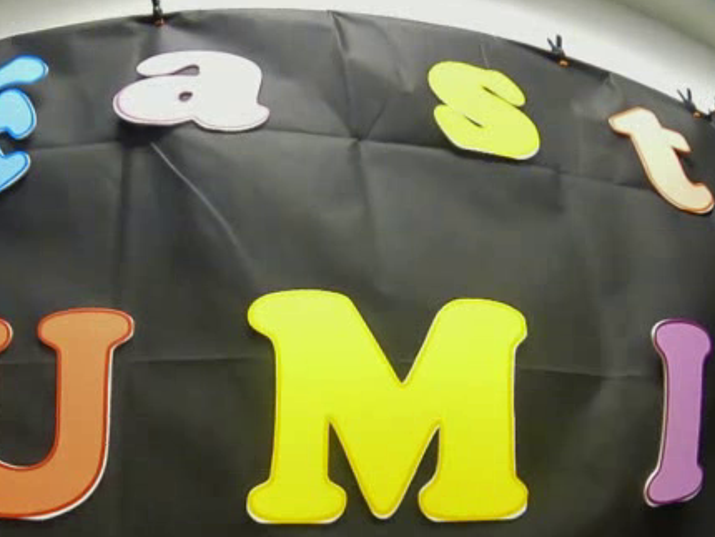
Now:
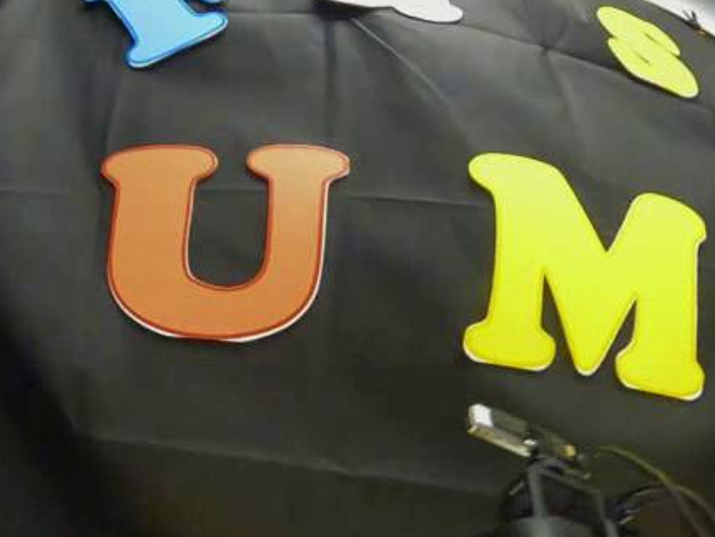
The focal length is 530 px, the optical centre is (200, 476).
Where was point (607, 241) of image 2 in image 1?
[403, 370]
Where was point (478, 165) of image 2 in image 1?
[258, 310]
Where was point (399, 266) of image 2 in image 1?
[184, 431]
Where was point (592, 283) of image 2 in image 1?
[386, 420]
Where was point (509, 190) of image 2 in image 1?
[290, 334]
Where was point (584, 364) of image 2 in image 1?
[381, 508]
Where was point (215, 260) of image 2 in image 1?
[13, 438]
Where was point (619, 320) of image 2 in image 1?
[419, 453]
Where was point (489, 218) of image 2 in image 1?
[269, 370]
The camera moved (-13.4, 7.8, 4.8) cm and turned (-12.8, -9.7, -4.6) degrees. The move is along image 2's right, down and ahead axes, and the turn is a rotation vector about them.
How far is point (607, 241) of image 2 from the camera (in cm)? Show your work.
In image 1: (403, 370)
Lens distortion: too large to triangulate
Estimated depth ≈ 42.6 cm
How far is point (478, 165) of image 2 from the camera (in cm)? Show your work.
In image 1: (258, 310)
Lens distortion: too large to triangulate
Estimated depth ≈ 45.1 cm
